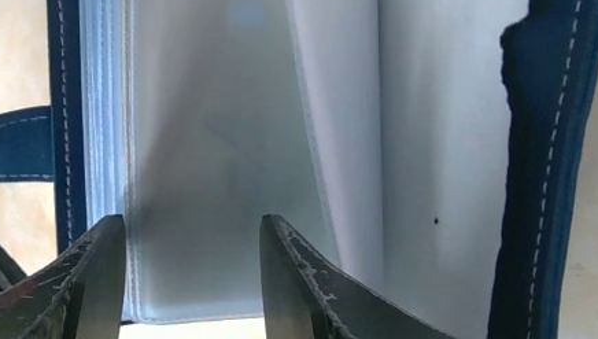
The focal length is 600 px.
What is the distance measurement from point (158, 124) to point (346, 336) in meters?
0.081

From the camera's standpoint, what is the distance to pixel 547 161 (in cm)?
13.7

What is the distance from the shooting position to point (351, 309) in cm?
9.0

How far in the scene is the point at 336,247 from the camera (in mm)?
153

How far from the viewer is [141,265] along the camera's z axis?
14.7 centimetres

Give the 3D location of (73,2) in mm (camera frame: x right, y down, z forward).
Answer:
(-53, -39, 132)

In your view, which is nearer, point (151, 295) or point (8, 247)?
point (151, 295)

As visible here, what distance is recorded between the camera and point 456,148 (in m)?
0.149

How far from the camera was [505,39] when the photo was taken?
137mm

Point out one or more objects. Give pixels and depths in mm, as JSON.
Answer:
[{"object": "frosted sleeves", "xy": [217, 128], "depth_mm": 144}]

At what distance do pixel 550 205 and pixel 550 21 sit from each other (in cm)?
3.9

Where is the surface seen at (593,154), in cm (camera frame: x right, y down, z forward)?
(6.6, -0.4, 14.5)

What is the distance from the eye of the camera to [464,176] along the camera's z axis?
5.85 inches

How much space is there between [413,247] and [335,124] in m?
0.039

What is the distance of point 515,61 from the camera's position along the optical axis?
136 millimetres

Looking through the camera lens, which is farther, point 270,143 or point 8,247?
point 8,247

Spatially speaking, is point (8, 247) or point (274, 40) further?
point (8, 247)

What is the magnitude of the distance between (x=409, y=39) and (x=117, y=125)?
0.076 m
